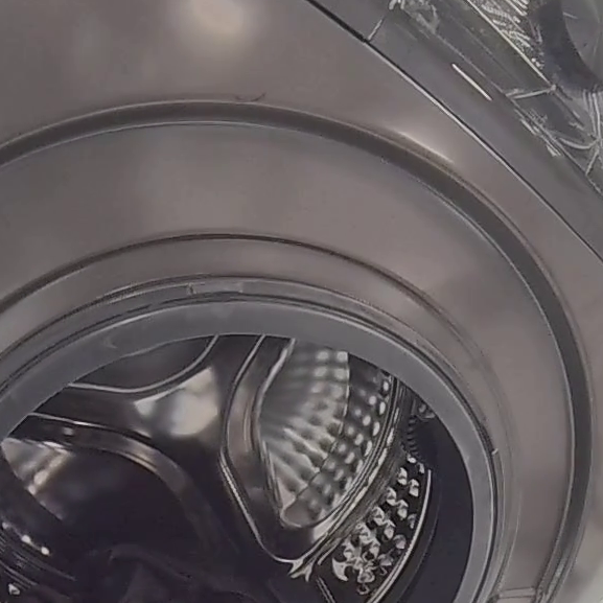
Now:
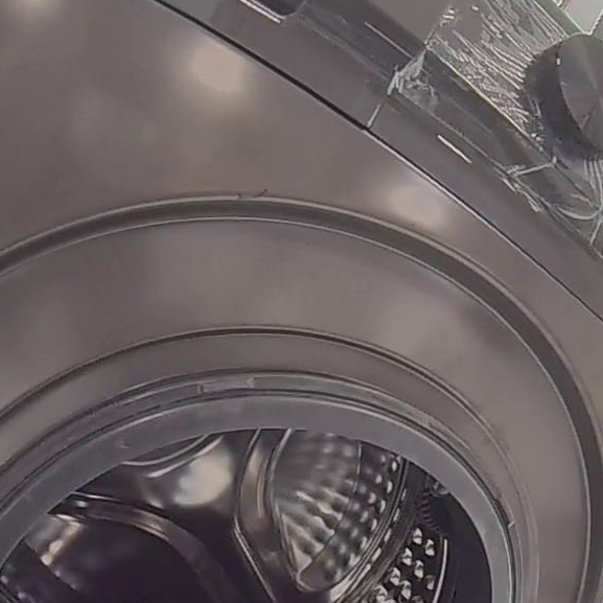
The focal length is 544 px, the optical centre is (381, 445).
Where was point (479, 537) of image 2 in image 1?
[462, 464]
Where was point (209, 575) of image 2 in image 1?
[194, 507]
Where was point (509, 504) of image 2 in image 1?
[494, 431]
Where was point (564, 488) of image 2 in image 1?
[550, 420]
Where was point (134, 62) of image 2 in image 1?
out of view
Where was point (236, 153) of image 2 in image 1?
[237, 58]
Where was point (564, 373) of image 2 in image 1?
[554, 302]
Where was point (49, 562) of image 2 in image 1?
[34, 492]
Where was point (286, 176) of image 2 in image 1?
[285, 83]
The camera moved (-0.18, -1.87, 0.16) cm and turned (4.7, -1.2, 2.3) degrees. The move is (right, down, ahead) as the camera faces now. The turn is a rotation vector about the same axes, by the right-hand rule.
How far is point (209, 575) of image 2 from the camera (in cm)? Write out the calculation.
In image 1: (194, 507)
Lens distortion: too large to triangulate
Depth by eye: about 54.1 cm
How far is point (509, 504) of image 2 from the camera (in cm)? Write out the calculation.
In image 1: (494, 431)
Lens distortion: small
With the camera's turn undone = (494, 431) rotated by (-4.7, 1.2, -2.3) degrees = (506, 471)
Disparity in y = 471 - 504 = -33 px
Pixels from centre = 471 - 445 = 26 px
Depth = (focal length * move down - pixels from centre * move ahead) / disparity = (544 * (-1.87) - 26 * 0.16) / (-33) = (-1017.28 - 4.16) / (-33) = -1021.44 / (-33) = 31.0 cm
